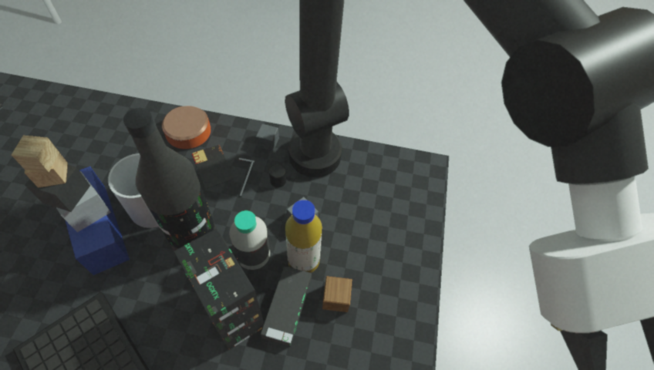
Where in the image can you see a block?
(62, 191)

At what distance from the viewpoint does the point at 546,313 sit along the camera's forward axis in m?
0.329

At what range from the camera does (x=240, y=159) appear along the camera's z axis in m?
0.821

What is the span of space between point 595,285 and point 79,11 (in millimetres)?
2328

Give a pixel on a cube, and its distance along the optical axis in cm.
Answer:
(35, 153), 53.5 cm

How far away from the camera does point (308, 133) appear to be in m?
0.702

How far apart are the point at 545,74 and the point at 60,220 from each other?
0.757 m

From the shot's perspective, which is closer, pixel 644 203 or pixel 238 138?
pixel 238 138

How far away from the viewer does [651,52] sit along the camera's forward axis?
27.8cm

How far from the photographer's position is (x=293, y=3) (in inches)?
83.25

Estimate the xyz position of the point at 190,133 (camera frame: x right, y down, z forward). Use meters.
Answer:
(-0.250, -0.094, 0.810)

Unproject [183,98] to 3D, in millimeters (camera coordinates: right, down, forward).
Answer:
(-573, -346, 1753)

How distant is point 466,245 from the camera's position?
4.771 ft

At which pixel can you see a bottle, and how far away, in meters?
[303, 237], 0.605 meters

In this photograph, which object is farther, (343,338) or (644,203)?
(644,203)

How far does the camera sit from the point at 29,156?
0.532 m

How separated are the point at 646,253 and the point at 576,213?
0.049 m

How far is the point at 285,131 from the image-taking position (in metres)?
0.867

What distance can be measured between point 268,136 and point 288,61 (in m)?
1.168

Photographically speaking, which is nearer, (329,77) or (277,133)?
(329,77)
